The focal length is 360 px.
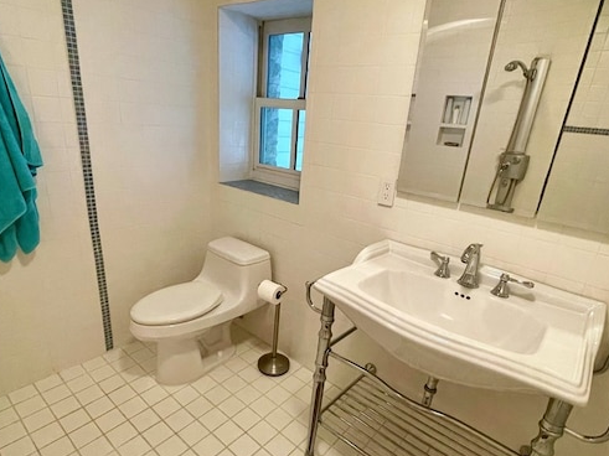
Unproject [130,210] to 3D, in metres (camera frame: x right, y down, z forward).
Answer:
(-0.89, -0.09, 1.84)

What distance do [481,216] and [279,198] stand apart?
967mm

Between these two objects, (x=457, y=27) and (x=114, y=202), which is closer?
(x=457, y=27)

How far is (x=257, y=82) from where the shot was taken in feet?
7.21

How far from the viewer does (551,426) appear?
0.81 metres

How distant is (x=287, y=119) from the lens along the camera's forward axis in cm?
219

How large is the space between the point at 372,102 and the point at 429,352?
951mm

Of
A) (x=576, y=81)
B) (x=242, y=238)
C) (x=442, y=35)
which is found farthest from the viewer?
(x=242, y=238)

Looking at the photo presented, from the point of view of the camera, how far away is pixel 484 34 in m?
1.17

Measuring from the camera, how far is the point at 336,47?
1471mm

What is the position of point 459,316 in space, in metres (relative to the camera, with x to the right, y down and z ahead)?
(0.50, 0.29, 1.15)

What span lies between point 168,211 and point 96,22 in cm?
89

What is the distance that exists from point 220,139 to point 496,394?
71.0 inches

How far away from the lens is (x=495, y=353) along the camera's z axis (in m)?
0.80

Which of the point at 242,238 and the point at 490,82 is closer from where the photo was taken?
the point at 490,82

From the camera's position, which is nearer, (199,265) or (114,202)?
(114,202)

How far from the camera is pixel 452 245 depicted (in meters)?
1.30

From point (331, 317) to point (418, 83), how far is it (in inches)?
34.1

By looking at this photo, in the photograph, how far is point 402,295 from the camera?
4.08 feet

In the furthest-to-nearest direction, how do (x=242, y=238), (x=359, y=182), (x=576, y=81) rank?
(x=242, y=238) → (x=359, y=182) → (x=576, y=81)

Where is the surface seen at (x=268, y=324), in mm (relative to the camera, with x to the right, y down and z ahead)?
(-211, 567, 2064)

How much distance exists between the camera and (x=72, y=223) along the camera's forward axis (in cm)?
164

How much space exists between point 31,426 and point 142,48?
5.66 ft
